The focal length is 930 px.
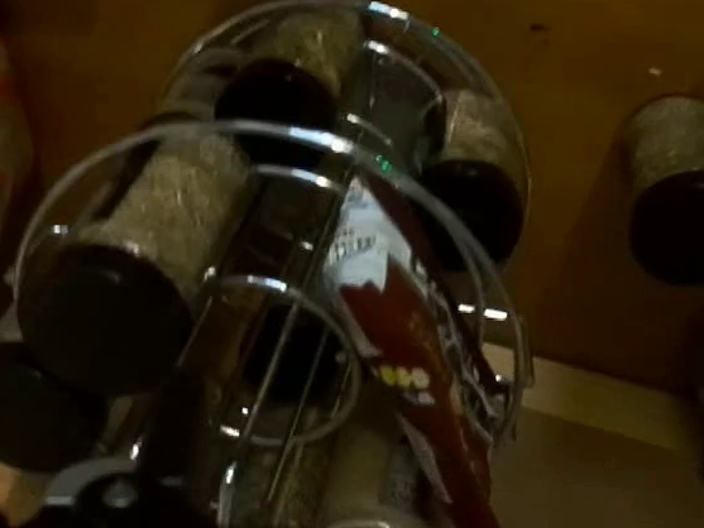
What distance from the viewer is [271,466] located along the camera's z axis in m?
0.318

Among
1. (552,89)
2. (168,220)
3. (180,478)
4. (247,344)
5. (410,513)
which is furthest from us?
(552,89)

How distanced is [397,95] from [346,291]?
0.186m

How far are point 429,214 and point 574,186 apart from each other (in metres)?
0.148

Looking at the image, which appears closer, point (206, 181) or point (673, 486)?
point (206, 181)

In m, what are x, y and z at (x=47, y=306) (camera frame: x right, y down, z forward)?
(-0.077, 0.011, 0.230)

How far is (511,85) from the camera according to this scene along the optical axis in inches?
16.61

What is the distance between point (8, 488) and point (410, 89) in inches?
9.35

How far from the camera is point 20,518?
350 mm

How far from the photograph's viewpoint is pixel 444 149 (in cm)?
34.8

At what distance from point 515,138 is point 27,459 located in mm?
219

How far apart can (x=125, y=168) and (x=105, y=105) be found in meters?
0.209

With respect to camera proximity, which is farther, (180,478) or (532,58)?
(532,58)

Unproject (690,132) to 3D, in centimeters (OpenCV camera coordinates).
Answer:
(13.2, -5.2, 37.6)

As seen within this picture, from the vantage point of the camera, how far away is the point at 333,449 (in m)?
0.321

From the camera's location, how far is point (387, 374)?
251 millimetres

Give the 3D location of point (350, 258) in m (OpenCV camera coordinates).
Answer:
(-0.001, -0.001, 0.241)

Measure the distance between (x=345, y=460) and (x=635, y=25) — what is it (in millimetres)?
225

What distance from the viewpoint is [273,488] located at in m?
0.310

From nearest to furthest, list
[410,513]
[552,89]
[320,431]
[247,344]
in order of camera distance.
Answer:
1. [410,513]
2. [320,431]
3. [247,344]
4. [552,89]

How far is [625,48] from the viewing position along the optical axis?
40.6cm

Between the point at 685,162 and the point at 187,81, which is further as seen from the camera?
the point at 187,81

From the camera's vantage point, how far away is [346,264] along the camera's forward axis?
0.788 feet
